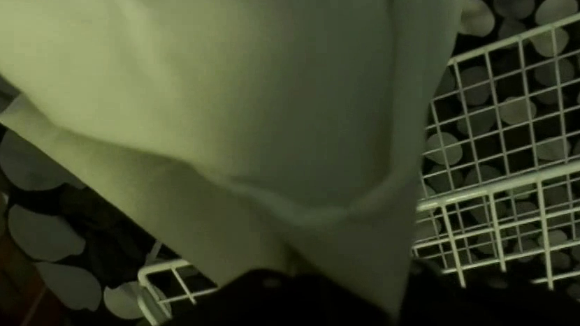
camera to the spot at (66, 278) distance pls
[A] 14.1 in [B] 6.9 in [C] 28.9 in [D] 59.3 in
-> [C] 28.9 in
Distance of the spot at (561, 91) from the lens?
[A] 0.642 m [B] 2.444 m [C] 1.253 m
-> [A] 0.642 m
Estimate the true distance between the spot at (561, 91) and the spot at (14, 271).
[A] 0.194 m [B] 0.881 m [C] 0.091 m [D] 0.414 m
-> [B] 0.881 m
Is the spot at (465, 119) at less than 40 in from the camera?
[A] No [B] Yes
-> [B] Yes
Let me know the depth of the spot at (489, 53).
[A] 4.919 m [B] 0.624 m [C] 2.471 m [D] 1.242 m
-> [B] 0.624 m
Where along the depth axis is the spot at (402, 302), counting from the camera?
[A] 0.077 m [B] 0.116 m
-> [B] 0.116 m
